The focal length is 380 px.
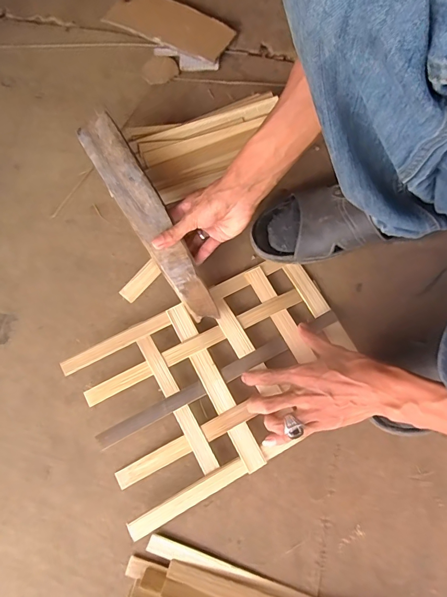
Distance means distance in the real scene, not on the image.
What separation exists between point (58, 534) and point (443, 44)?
0.557 m

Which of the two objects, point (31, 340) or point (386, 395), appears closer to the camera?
point (386, 395)

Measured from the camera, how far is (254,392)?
48.6 centimetres

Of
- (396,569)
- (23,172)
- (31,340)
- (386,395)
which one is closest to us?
(386,395)

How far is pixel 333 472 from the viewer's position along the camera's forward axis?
0.464 meters

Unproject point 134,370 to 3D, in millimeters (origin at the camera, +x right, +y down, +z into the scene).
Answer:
(-114, 92, 490)

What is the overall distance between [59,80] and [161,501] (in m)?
0.683

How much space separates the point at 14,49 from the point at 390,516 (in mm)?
936

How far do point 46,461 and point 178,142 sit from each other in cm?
47.5

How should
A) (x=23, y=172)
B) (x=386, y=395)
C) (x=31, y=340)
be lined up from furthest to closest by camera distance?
(x=23, y=172) > (x=31, y=340) > (x=386, y=395)

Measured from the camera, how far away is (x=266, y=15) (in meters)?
0.701

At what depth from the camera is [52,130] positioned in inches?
24.97

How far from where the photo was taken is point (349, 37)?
0.593 ft

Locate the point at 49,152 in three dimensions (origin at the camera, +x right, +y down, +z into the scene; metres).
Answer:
(-0.282, -0.236, 0.623)

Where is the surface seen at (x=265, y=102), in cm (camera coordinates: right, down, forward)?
(6.5, -30.3, 59.4)

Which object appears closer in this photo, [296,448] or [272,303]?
[296,448]

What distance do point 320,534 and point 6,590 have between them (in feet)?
1.180

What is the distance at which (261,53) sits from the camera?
67.4 cm

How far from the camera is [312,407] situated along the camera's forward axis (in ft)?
1.408

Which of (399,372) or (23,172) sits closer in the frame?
(399,372)

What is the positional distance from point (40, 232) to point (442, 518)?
651mm

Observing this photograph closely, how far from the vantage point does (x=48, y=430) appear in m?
0.486

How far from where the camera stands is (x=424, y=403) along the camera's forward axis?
367mm
